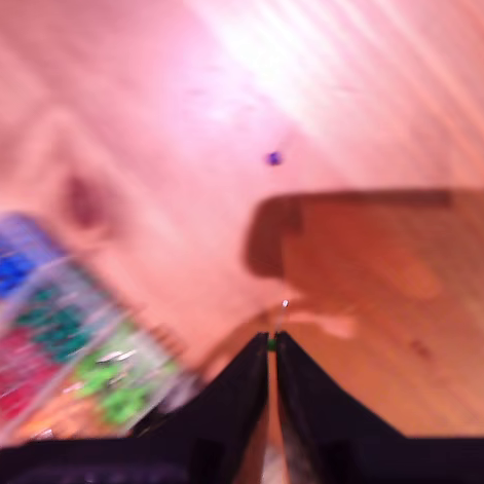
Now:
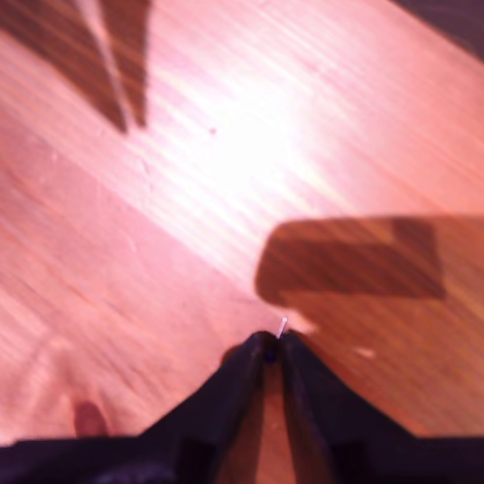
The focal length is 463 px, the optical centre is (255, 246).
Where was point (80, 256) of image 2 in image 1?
[92, 16]
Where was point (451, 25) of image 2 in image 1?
out of view
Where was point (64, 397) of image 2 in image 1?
[52, 172]
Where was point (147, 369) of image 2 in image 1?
[146, 155]
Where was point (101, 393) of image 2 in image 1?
[94, 172]
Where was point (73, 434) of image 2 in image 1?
[59, 210]
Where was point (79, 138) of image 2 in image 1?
out of view
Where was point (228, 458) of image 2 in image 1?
on the gripper
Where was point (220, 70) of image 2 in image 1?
out of view
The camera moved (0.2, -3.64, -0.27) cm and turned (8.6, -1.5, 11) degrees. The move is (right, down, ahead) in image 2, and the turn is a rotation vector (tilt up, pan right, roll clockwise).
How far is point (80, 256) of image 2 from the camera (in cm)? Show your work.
Match in image 1: (92, 16)
Lens distortion: small
With the camera's turn undone = (92, 16) rotated by (-8.6, 1.5, -11) degrees = (82, 130)
Parallax in y = 130 - 256 = -126 px
Pixels from centre = 130 - 246 = -116 px
Depth = (focal length × move down - pixels from centre × move ahead) / parallax = (463 × (-3.64) - (-116) × (-0.27)) / (-126) = (-1685.32 - 31.32) / (-126) = -1716.64 / (-126) = 13.6 cm
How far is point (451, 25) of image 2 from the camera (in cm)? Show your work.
Match in image 1: out of view, so can't triangulate
Estimated depth ≈ 11.9 cm
